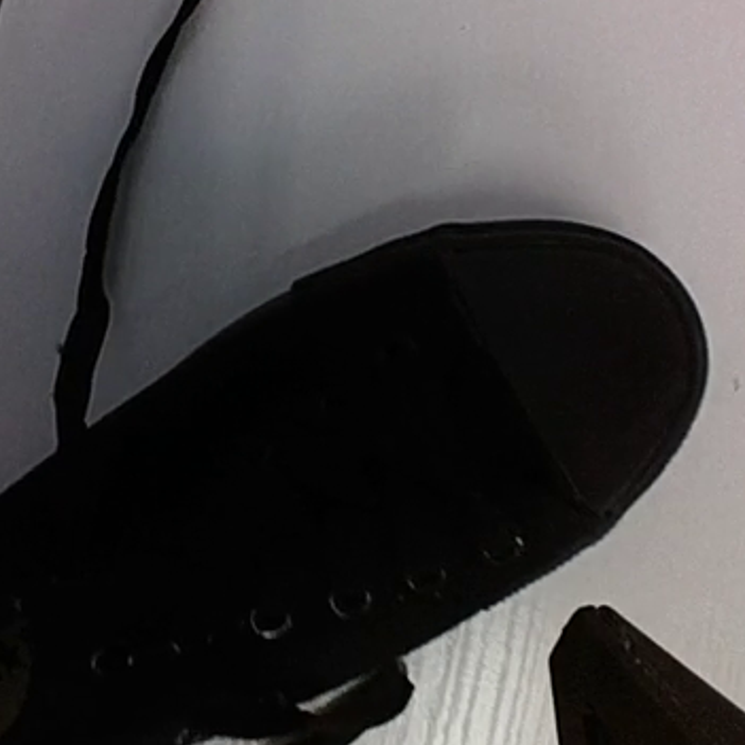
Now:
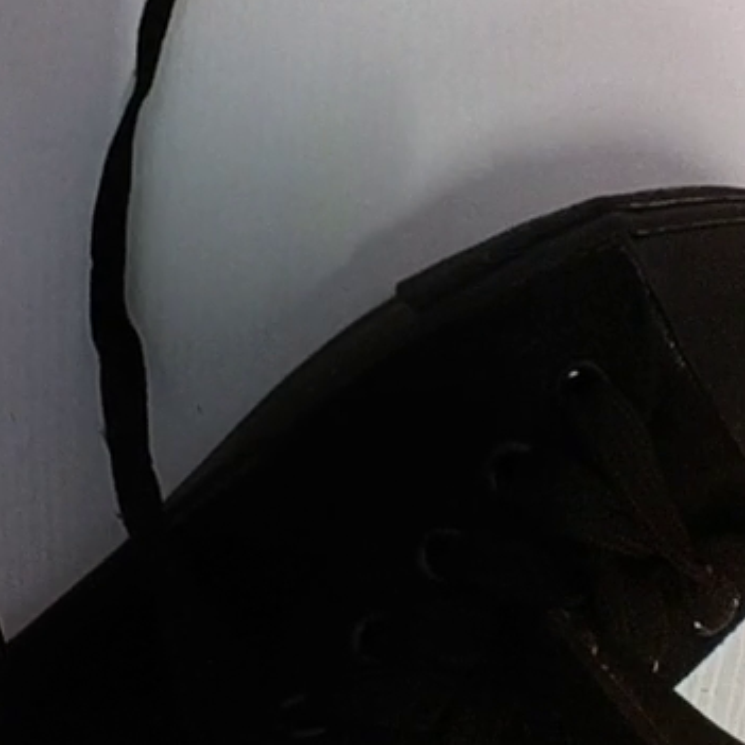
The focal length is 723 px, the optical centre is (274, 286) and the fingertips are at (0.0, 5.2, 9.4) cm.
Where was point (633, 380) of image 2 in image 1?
[436, 350]
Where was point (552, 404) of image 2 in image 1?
[373, 362]
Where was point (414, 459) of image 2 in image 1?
[272, 395]
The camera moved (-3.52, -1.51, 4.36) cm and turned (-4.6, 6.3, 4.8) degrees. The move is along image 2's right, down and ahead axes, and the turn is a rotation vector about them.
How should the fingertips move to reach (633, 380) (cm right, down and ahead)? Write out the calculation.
In image 1: (436, 350)
Lens distortion: too large to triangulate
Depth by eye: about 10.8 cm
Right of the camera: about 5.9 cm
Down from the camera: about 1.5 cm
From the fingertips = (right, down, depth) - fingertips = (5.9, 1.5, 10.8) - (0.0, 5.2, 9.4) = (5.9, -3.7, 1.4) cm
Would closing now pinch that exact spot? no
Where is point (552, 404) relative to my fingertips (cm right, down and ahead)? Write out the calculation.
In image 1: (373, 362)
Lens distortion: large, but it mostly cancels out here
Corrected for the turn = (373, 362) rotated by (4.6, -6.3, -4.8) degrees = (296, 298)
Parallax in x = 296 - 552 = -256 px
Pixels from centre = 296 - 274 = 22 px
Depth = (focal length * move right - pixels from centre * move ahead) / parallax = (723 * (-3.52) - 22 * 4.36) / (-256) = (-2544.96 - 95.92) / (-256) = -2640.88 / (-256) = 10.3 cm
Right of the camera: about 4.2 cm
Down from the camera: about 1.8 cm
From the fingertips = (right, down, depth) - fingertips = (4.2, 1.8, 10.3) - (0.0, 5.2, 9.4) = (4.2, -3.4, 0.9) cm
Would closing now pinch that exact spot? no
